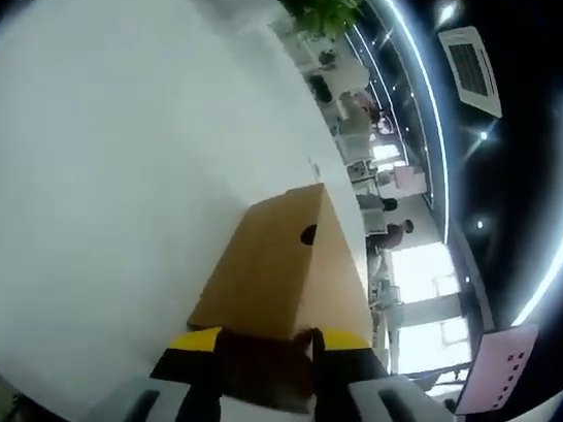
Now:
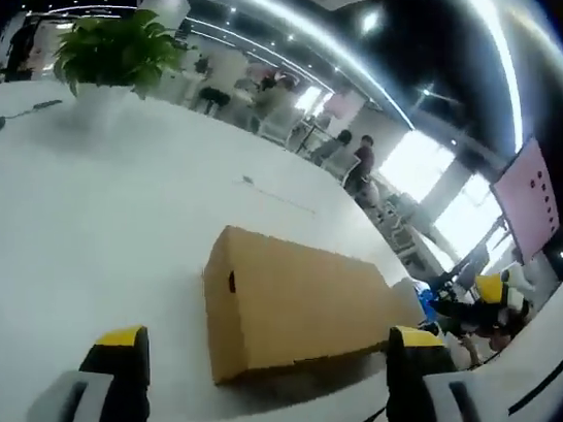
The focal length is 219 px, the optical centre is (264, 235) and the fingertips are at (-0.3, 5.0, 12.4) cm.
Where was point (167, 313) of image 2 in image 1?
[197, 227]
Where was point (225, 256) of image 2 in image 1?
[309, 209]
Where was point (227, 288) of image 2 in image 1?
[296, 237]
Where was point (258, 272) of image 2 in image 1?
[326, 243]
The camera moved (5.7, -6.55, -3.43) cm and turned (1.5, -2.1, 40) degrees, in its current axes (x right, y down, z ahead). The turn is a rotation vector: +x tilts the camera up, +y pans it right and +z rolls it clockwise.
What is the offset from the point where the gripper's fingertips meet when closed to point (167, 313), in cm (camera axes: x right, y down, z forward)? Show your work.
Match in image 1: (197, 227)
Lens distortion: too large to triangulate
Depth ≈ 22.4 cm
Right of the camera ≈ -11.2 cm
Down from the camera ≈ 9.0 cm
From the fingertips = (right, down, depth) - fingertips = (-11.2, 9.0, 22.4) - (-0.3, 5.0, 12.4) = (-10.9, 4.0, 10.0) cm
If I closed now, would that point be between the fingertips? no
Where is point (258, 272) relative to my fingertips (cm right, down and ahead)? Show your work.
Match in image 1: (326, 243)
Lens distortion: small
With the camera's turn undone = (326, 243) rotated by (-1.5, 2.1, -40) degrees = (326, 204)
Shift in x = 326 - 258 = 68 px
Pixels from centre = 326 - 264 = 62 px
Depth = (focal length × move right - pixels from centre × move ahead) / shift = (219 × 5.7 - 62 × (-3.43)) / 68 = (1248.3 - (-212.66)) / 68 = 1460.96 / 68 = 21.5 cm
Right of the camera = (x - centre x) × depth / focal length = (258 - 264) × 21.5 / 219 = -0.6 cm
Down from the camera = (y - centre y) × depth / focal length = (272 - 235) × 21.5 / 219 = 3.6 cm
From the fingertips = (right, down, depth) - fingertips = (-0.6, 3.6, 21.5) - (-0.3, 5.0, 12.4) = (-0.3, -1.4, 9.1) cm
If I closed now, would that point be between the fingertips? no
